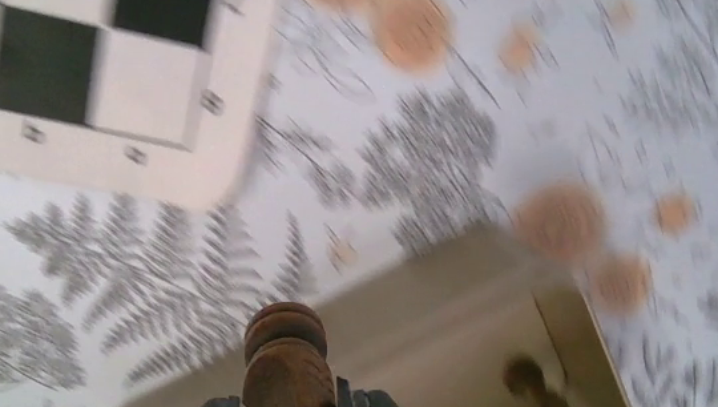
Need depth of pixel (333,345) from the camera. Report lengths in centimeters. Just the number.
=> 20.4
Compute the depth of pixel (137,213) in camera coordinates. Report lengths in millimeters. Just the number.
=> 215
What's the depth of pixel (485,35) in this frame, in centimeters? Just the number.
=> 22.7
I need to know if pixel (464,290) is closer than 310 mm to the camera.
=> Yes
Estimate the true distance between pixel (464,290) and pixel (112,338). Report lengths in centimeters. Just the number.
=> 14.3
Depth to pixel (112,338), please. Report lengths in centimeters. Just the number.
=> 22.5
